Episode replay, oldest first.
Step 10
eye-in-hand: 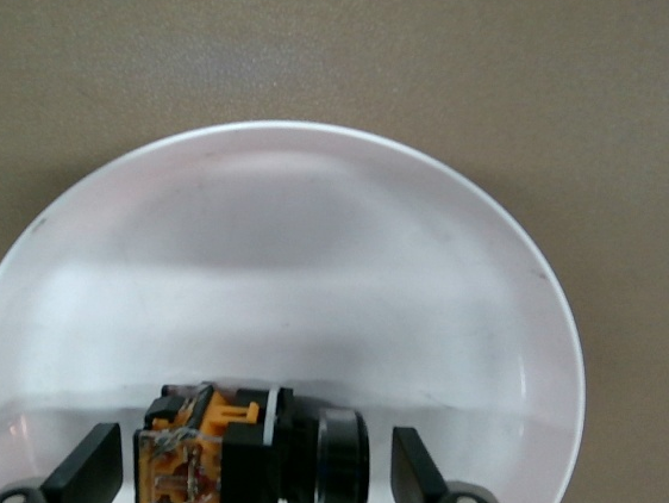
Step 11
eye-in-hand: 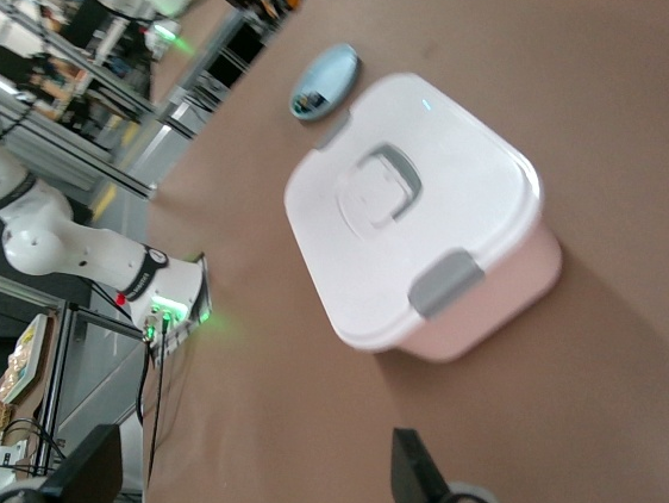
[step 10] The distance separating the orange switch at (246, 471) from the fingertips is 3.7 cm.
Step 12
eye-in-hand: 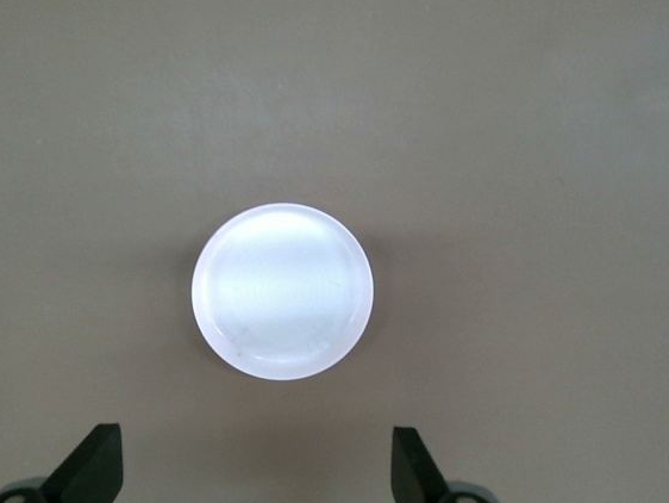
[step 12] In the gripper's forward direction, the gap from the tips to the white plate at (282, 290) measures 32.5 cm.
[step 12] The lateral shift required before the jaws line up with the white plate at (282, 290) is 0.5 cm to the right.
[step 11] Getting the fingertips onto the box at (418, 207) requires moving 14.2 cm to the right, 8.7 cm up and 31.0 cm forward.
